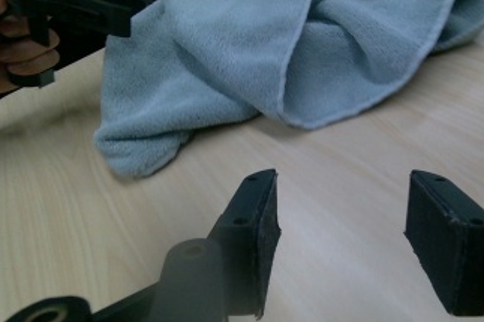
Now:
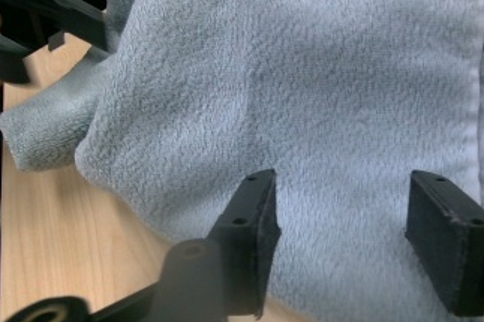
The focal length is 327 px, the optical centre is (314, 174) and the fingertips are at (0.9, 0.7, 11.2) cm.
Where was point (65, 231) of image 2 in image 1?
[57, 233]
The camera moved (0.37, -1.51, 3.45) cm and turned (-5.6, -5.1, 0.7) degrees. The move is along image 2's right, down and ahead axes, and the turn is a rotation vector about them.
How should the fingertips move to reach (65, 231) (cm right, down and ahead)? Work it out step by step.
In image 1: (57, 233)
Lens distortion: small
Without the rotation = (57, 233) rotated by (5.6, 5.1, -0.7) degrees = (104, 201)
Parallax in x = 104 − 65 = 39 px
Pixels from centre = 104 − 314 = -210 px
Depth = (focal length × move right − pixels from centre × move ahead) ÷ parallax = (327 × 0.37 − (-210) × 3.45) ÷ 39 = (120.99 − (-724.5)) ÷ 39 = 845.49 ÷ 39 = 21.7 cm
Right of the camera ≈ -16.7 cm
Down from the camera ≈ 3.8 cm
From the fingertips = (right, down, depth) − fingertips = (-16.7, 3.8, 21.7) − (0.9, 0.7, 11.2) = (-17.6, 3.1, 10.5) cm
Between the fingers? no
